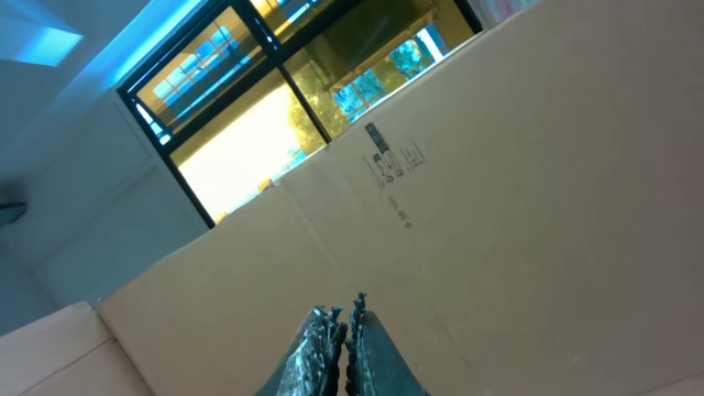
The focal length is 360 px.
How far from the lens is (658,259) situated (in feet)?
2.10

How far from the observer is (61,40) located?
210.5 cm

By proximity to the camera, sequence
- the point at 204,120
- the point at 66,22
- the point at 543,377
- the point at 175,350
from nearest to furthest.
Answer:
the point at 543,377 → the point at 175,350 → the point at 66,22 → the point at 204,120

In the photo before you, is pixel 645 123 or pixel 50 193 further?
pixel 50 193

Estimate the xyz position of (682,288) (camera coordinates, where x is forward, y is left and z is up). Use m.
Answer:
(0.639, -0.603, -0.166)

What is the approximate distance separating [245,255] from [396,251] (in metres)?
0.36

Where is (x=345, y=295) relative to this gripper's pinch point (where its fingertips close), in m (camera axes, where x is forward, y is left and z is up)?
(0.709, 0.005, -0.187)

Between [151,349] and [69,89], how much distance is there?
247.1cm

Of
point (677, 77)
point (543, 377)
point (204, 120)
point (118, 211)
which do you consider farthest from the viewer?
point (118, 211)

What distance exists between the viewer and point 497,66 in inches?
25.33

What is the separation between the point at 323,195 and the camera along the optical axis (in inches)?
30.33

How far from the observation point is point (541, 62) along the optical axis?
0.62 metres

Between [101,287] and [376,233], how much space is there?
3.44m

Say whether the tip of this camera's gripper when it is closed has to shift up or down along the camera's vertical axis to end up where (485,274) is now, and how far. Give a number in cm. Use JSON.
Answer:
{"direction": "down", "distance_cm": 12.3}

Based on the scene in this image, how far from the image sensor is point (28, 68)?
2.48m

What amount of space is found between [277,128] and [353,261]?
212.8cm

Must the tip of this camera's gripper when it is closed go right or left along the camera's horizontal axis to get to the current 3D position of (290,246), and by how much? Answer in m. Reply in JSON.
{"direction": "left", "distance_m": 0.131}

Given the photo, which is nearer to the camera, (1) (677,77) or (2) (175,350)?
(1) (677,77)

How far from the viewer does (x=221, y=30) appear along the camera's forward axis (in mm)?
2617

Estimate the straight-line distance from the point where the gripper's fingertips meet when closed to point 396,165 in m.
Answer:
0.64

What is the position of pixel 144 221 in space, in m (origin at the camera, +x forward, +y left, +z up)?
(2.999, 1.722, -0.212)

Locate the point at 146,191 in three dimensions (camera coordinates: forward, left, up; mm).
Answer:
(2946, 1672, 39)

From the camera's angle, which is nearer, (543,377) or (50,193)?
(543,377)

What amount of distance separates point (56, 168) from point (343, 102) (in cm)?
258.8

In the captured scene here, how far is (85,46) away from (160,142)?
80.7cm

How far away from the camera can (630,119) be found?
60.9 cm

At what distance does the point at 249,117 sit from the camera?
9.049 feet
